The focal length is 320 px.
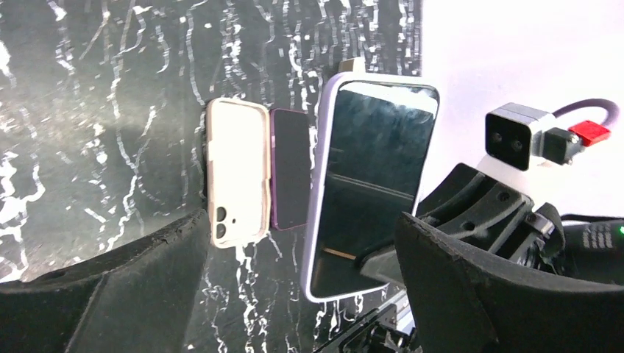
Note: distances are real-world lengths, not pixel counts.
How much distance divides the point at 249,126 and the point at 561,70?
0.624 meters

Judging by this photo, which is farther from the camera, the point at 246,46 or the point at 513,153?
the point at 246,46

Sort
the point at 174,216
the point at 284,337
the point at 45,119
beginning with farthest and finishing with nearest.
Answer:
the point at 284,337 → the point at 174,216 → the point at 45,119

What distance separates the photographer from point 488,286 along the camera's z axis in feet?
0.239

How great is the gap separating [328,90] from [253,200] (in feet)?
0.715

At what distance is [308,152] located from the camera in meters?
0.431

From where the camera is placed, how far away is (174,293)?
110 millimetres

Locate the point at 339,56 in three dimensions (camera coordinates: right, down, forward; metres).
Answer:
(0.051, -0.187, 0.484)

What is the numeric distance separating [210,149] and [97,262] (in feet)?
0.770

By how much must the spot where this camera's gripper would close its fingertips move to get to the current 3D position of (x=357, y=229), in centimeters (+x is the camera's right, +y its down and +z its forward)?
(3.5, 1.4, 5.2)

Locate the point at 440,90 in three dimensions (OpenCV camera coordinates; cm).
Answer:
(7.8, -5.1, 18.3)

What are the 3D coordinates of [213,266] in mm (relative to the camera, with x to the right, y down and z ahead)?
(-96, 89, 325)

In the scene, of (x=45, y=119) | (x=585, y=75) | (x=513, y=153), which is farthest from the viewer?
(x=585, y=75)

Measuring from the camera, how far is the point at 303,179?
0.424 metres

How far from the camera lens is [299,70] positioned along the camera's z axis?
1.359 feet

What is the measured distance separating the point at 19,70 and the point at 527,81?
778mm

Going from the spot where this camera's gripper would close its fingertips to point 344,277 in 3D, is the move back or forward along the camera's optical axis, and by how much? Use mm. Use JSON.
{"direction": "forward", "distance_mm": 64}

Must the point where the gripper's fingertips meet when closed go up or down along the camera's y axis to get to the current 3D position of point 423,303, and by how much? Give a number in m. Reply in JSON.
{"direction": "down", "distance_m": 0.026}

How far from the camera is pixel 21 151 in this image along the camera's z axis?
20.8 cm

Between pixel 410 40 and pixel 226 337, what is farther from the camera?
pixel 410 40

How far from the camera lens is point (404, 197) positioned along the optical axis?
0.205 m

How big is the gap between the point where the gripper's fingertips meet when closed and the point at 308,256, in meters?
0.059

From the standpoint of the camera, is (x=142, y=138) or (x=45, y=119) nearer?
(x=45, y=119)

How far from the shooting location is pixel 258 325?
1.235 ft

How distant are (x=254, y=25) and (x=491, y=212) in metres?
0.303

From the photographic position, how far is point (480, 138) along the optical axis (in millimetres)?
699

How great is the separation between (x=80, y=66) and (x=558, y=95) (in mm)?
756
